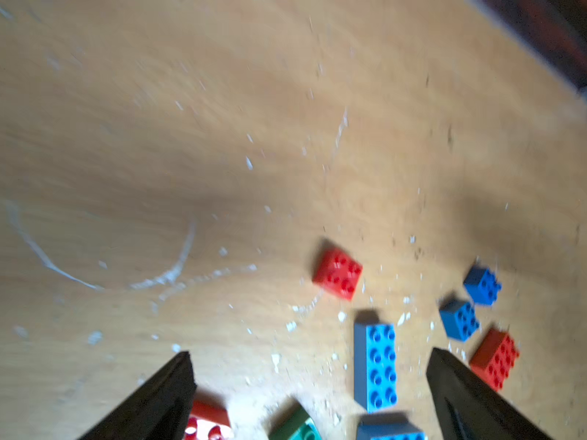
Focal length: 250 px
<question>On which side, left or right, of the fingers is the dark blue square brick seen at x=457, y=314?
[A] right
[B] left</question>
<answer>A</answer>
<question>Is the glossy red square brick seen at x=337, y=275 to the gripper's left or to its right?
[A] left
[B] right</question>
<answer>B</answer>
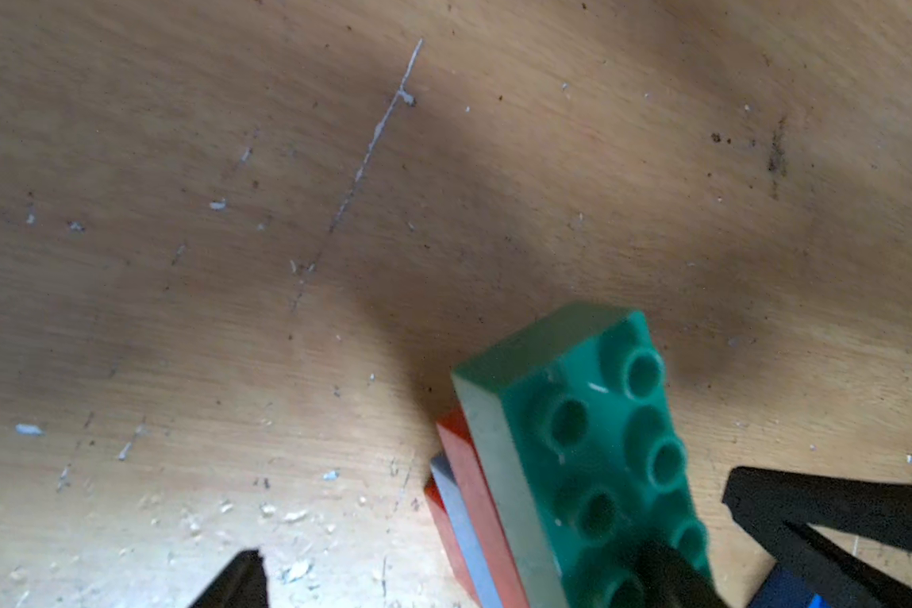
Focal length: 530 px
<question>On which side, left or right, of the fingers is the green brick seen at x=580, y=449?
[A] left
[B] right</question>
<answer>B</answer>
